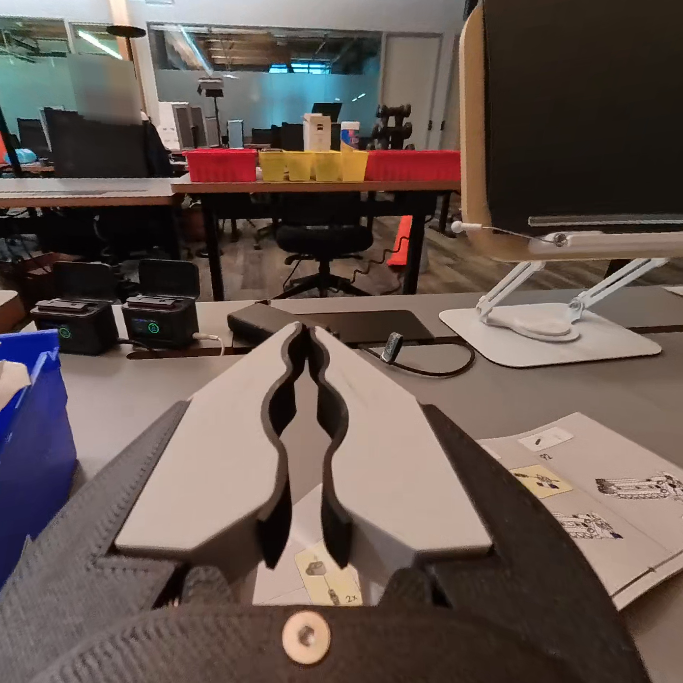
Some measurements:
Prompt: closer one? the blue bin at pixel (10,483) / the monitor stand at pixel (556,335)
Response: It's the blue bin.

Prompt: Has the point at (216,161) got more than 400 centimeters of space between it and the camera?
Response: no

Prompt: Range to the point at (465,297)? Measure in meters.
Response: Roughly 0.652 meters from the viewpoint.

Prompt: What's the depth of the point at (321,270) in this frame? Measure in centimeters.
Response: Looks like 226.8 centimeters.

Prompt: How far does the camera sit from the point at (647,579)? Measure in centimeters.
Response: The point at (647,579) sits about 21.8 centimeters away.

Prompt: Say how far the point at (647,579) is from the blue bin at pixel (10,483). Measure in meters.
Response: About 0.321 meters, straight-line.

